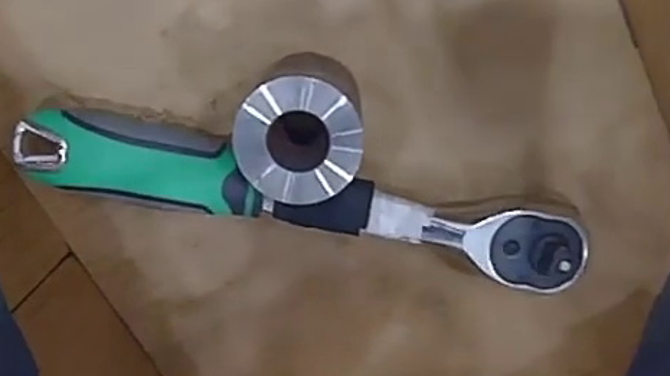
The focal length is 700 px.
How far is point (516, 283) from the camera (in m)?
0.249
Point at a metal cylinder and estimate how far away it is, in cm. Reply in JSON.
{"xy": [301, 121], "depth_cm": 22.6}
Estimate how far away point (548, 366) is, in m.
0.284
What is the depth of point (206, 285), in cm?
27.3
